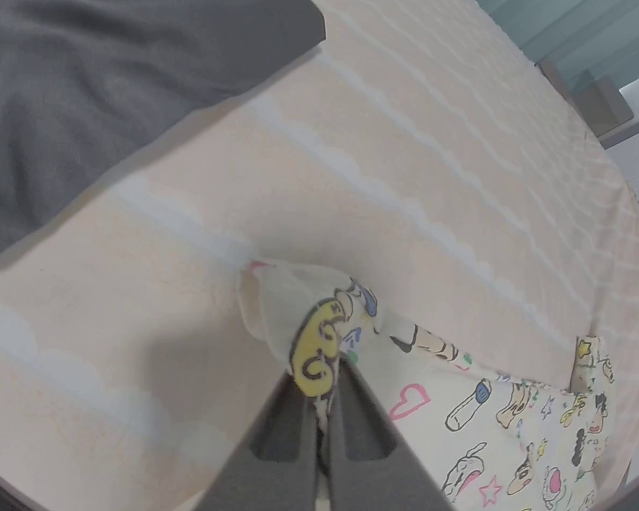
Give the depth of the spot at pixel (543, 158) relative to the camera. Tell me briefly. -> Depth: 14.1 inches.
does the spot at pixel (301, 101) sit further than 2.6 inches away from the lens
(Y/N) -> Y
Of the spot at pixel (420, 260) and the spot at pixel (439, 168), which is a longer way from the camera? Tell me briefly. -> Farther: the spot at pixel (439, 168)
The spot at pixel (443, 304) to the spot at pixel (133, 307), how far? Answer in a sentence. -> My estimate is 6.6 inches.
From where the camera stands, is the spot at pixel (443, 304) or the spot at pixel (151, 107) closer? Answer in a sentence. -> The spot at pixel (151, 107) is closer.
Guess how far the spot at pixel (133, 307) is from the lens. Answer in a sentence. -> I'd estimate 3.8 inches.
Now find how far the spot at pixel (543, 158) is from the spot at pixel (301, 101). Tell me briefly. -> Around 17.2 inches.
